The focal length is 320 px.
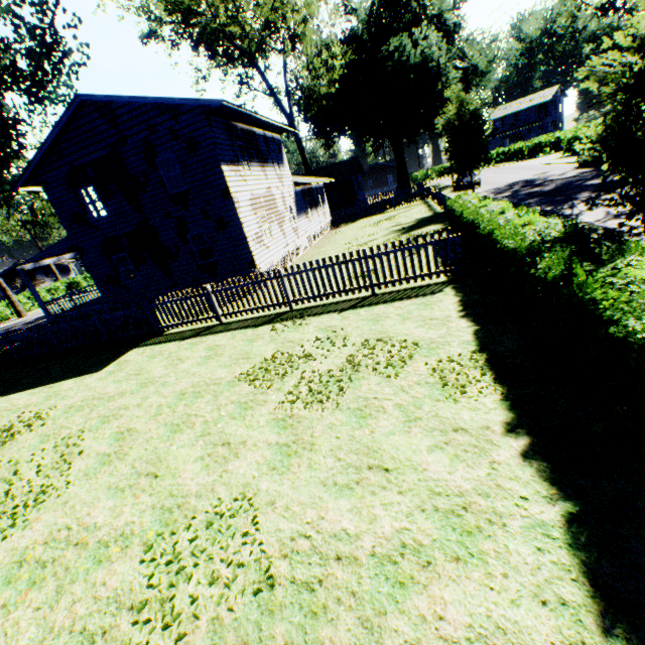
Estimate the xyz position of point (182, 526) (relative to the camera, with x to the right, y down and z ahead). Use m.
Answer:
(-1.95, 2.85, 4.50)

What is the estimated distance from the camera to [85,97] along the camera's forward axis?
13961 mm

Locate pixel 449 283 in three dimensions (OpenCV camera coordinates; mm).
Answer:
(4046, -1231, 10234)

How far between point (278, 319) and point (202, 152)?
8.90 metres

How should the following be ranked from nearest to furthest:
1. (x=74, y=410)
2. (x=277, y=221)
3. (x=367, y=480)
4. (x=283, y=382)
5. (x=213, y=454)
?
(x=367, y=480) < (x=213, y=454) < (x=283, y=382) < (x=74, y=410) < (x=277, y=221)

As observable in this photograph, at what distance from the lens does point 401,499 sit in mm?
3988

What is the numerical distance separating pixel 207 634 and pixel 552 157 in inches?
2062

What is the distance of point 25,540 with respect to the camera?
16.6ft

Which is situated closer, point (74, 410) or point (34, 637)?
point (34, 637)

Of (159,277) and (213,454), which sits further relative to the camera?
(159,277)

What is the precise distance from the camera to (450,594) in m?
2.99

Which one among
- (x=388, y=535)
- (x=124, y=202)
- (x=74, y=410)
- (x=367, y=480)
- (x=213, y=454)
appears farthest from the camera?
(x=124, y=202)

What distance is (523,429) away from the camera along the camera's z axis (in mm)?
4438

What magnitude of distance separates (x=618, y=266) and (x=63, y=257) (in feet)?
92.9

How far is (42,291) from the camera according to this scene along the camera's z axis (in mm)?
41469

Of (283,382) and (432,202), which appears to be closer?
(283,382)

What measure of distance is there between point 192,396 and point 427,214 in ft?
75.6

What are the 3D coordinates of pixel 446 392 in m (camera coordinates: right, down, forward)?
(2.13, 1.20, 5.52)

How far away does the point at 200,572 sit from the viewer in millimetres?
3828

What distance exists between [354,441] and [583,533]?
9.26ft

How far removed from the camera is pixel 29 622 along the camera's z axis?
3842 millimetres

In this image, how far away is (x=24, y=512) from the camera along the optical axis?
569 cm

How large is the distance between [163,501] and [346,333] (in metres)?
5.60
